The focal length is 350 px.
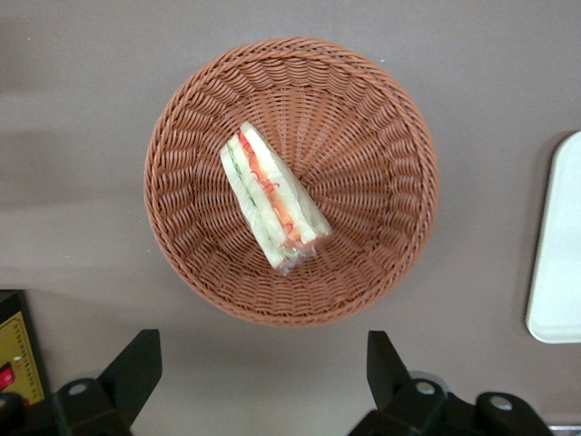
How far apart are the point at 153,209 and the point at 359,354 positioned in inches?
12.53

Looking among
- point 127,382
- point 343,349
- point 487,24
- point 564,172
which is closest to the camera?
point 127,382

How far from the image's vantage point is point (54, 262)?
0.44 metres

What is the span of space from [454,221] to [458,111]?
12.4 cm

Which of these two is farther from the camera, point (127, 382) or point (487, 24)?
point (487, 24)

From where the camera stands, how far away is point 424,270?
43.2 cm

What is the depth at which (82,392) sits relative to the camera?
102mm

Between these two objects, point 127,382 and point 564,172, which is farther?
point 564,172

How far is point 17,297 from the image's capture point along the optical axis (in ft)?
1.45

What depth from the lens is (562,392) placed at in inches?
18.93

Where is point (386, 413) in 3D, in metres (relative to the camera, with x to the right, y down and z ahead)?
(0.023, 0.048, 0.087)

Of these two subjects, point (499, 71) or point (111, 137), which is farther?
point (111, 137)

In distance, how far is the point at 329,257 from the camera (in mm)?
412

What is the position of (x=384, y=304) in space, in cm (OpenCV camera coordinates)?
(11.6, 10.4, 44.7)

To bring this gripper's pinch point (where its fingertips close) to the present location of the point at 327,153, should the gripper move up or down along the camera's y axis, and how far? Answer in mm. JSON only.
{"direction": "up", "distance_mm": 126}

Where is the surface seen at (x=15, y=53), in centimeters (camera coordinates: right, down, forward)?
(-29.0, -17.7, 36.8)

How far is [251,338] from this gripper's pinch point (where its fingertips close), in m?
0.32

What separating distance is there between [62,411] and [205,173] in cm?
31.5

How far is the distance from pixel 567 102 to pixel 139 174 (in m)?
0.47

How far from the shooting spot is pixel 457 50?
0.36 meters

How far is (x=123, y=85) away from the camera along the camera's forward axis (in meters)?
0.38

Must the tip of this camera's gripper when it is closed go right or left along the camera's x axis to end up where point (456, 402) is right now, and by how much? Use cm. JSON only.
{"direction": "right", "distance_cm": 6.1}

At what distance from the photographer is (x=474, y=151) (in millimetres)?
388

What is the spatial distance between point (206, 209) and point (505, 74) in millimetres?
351

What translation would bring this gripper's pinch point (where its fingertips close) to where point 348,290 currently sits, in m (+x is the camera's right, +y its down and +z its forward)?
(0.074, 0.023, 0.233)

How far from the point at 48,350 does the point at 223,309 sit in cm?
28.1

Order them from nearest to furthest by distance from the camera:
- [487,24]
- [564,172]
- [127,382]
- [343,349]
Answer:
1. [127,382]
2. [487,24]
3. [564,172]
4. [343,349]
